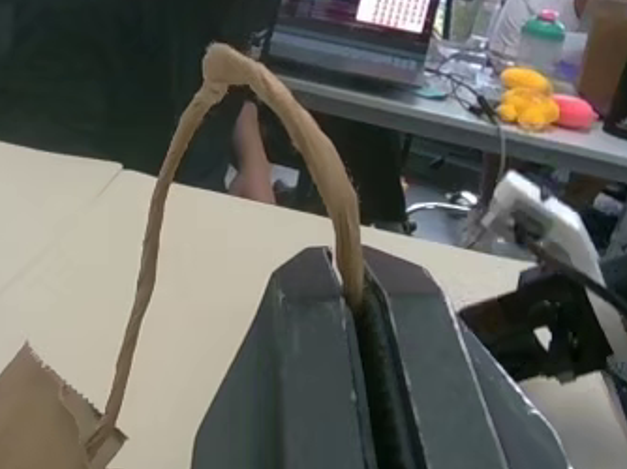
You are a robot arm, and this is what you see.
Compute the depth of the point at (443, 349) in camera coordinates.
Approx. 7.2 centimeters
Tell me the distance from the camera to the point at (517, 132).
Approx. 109.7 centimeters
Compute the depth of the point at (597, 280) in camera coordinates.
Approx. 40.8 centimeters
Of the point at (346, 321) and the point at (624, 439), which has the smaller depth?
The point at (346, 321)
